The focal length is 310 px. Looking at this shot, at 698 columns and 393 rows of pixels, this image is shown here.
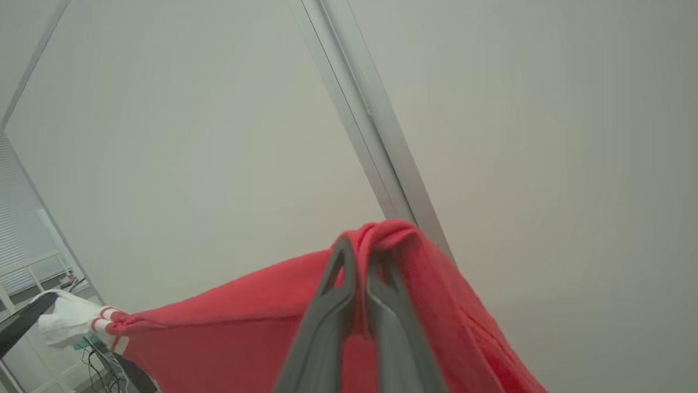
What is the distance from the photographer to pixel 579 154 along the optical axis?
337mm

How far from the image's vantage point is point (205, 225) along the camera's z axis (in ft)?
2.125

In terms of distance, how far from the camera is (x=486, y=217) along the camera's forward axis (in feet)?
1.312

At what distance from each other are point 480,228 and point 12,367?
9.954 ft

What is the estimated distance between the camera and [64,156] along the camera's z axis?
806 mm

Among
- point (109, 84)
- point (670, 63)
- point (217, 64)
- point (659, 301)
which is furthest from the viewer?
point (109, 84)

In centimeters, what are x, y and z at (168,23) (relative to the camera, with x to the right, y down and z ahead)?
(-30.6, -29.4, 54.6)

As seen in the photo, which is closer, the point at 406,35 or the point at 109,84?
the point at 406,35

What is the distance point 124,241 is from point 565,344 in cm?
95.4

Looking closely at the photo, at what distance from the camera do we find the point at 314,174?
0.502 m

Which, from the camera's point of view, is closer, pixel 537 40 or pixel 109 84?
pixel 537 40

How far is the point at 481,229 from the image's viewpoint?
40.7 cm

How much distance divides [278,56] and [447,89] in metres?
0.251

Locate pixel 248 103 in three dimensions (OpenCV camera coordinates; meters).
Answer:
(-0.162, -0.150, 0.520)

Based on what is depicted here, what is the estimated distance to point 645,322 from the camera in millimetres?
344

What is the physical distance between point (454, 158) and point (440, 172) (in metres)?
0.024

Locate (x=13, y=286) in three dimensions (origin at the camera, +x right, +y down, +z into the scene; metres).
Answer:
(-2.330, 0.623, 2.075)

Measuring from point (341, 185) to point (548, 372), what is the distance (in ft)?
1.320

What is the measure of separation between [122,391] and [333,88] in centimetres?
207.9

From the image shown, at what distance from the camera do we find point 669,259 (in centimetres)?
32.0

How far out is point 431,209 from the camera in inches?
16.97

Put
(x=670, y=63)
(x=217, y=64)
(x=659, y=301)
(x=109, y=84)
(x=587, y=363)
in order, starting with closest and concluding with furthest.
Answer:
(x=670, y=63)
(x=659, y=301)
(x=587, y=363)
(x=217, y=64)
(x=109, y=84)
